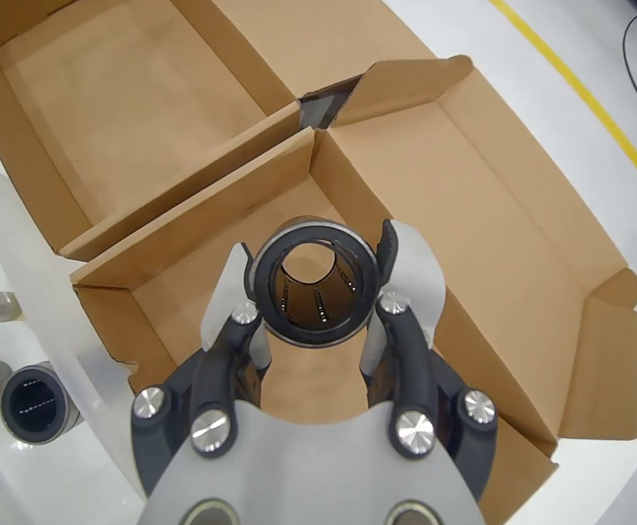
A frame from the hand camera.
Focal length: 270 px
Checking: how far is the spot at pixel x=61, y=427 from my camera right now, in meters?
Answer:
0.175 m.
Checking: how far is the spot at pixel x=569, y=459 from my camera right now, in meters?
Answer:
0.271 m.
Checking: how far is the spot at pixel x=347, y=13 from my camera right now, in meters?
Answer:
0.309 m.
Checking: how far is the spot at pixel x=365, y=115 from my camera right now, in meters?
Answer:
0.238 m.
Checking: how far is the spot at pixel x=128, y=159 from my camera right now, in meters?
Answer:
0.263 m.
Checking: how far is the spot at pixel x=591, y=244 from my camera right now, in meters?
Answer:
0.306 m.
